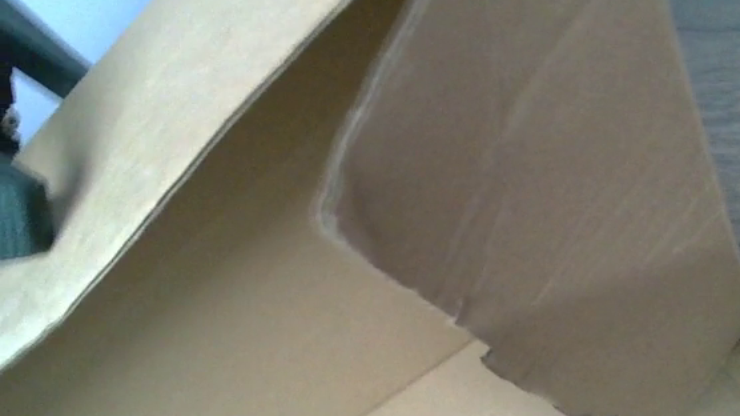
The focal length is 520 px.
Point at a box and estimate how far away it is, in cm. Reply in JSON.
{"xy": [454, 102], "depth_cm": 6.1}
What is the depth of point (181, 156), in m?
0.078
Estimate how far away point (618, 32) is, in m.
0.073
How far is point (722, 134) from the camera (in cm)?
21.5
